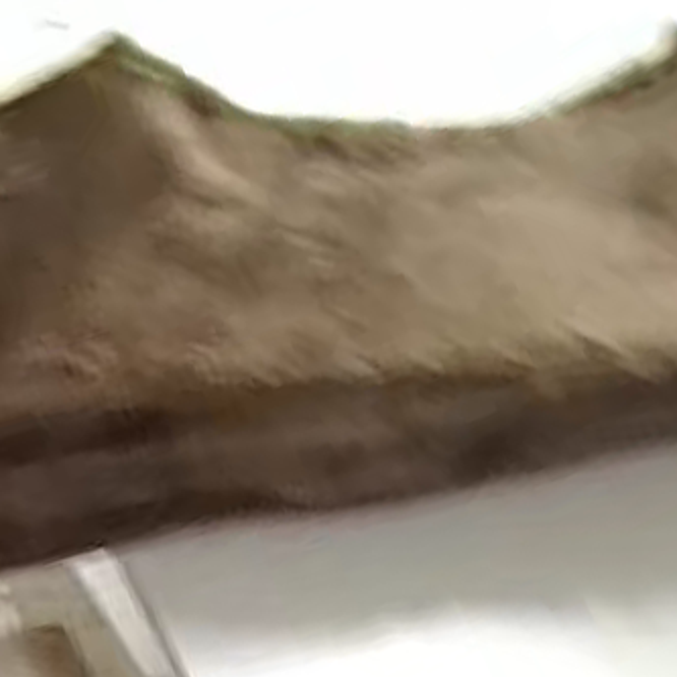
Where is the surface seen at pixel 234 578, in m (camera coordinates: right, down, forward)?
(-0.035, 0.081, 0.468)

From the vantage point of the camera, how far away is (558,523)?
472 millimetres

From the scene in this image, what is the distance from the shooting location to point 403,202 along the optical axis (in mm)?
471

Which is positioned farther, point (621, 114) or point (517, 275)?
point (621, 114)

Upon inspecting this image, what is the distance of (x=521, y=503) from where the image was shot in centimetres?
47.4

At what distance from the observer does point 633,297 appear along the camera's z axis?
44.8 centimetres

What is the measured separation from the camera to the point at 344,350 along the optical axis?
435 millimetres

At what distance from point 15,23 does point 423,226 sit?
0.541 metres

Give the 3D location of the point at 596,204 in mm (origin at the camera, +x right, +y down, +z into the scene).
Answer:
(89, -46, 467)

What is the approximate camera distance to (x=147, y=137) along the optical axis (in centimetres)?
47.4

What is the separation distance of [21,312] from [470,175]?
0.161 m

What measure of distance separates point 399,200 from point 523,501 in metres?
0.113

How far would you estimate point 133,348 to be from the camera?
0.436 m

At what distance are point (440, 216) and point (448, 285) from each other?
0.029 m

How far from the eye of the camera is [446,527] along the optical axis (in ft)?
1.551

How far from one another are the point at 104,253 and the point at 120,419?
0.055m

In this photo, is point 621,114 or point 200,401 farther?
point 621,114

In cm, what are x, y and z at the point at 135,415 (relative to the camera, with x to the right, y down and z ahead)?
(-6.6, 2.5, 44.7)

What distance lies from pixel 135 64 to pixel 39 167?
0.052 meters

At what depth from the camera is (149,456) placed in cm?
45.5
